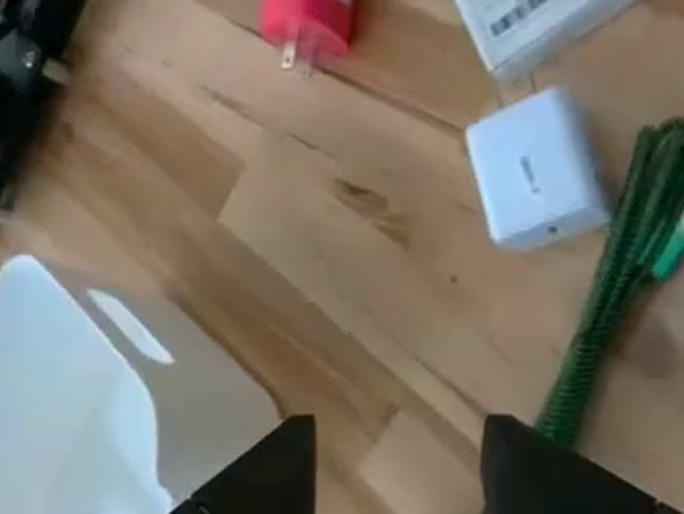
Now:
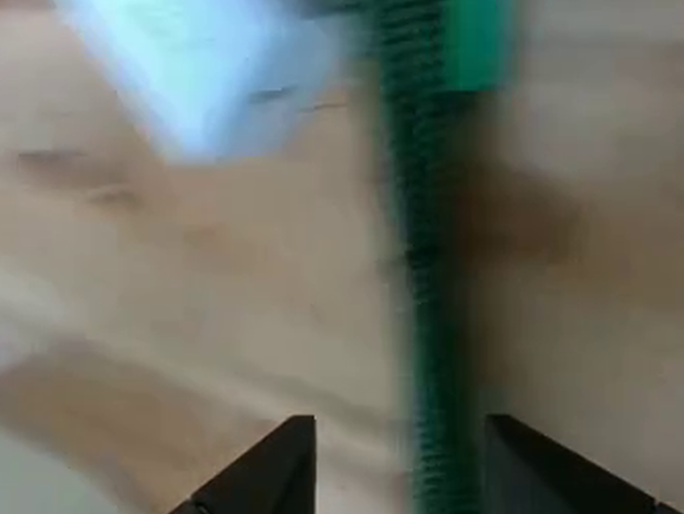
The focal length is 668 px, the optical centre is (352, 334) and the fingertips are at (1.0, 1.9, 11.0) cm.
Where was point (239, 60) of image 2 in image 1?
[554, 205]
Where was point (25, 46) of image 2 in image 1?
[389, 129]
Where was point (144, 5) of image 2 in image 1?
[517, 158]
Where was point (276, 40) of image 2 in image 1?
[583, 210]
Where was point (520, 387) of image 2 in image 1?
[600, 435]
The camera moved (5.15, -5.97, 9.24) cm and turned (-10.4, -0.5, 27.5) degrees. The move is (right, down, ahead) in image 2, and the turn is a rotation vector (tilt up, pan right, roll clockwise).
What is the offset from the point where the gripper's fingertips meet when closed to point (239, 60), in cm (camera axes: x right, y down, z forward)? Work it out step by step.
Same point in image 1: (554, 205)
Lens distortion: small
Without the rotation = (554, 205) rotated by (10.4, 0.5, -27.5) degrees = (456, -11)
Disparity in x = 456 - 239 = 217 px
Pixels from centre = 456 - 352 = 104 px
Depth = (focal length × move right - pixels from centre × move ahead) / disparity = (668 × 5.15 - 104 × 9.24) / 217 = (3440.2 - 960.96) / 217 = 2479.24 / 217 = 11.4 cm
Right of the camera = (x - centre x) × depth / focal length = (239 - 352) × 11.4 / 668 = -1.9 cm
Down from the camera = (y - centre y) × depth / focal length = (60 - 334) × 11.4 / 668 = -4.7 cm
From the fingertips = (right, down, depth) - fingertips = (-1.9, -4.7, 11.4) - (1.0, 1.9, 11.0) = (-2.9, -6.6, 0.4) cm
Is that point where the fingertips would close? no
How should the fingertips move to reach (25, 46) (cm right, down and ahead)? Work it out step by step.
Same point in image 1: (389, 129)
Lens distortion: small
Without the rotation = (389, 129) rotated by (10.4, 0.5, -27.5) degrees = (261, -3)
Disparity in x = 261 - 25 = 236 px
Pixels from centre = 261 - 352 = -91 px
Depth = (focal length × move right - pixels from centre × move ahead) / disparity = (668 × 5.15 - (-91) × 9.24) / 236 = (3440.2 - (-840.84)) / 236 = 4281.04 / 236 = 18.1 cm
Right of the camera ≈ -9.0 cm
Down from the camera ≈ -7.9 cm
From the fingertips = (right, down, depth) - fingertips = (-9.0, -7.9, 18.1) - (1.0, 1.9, 11.0) = (-10.0, -9.8, 7.1) cm
Is that point where the fingertips would close? no
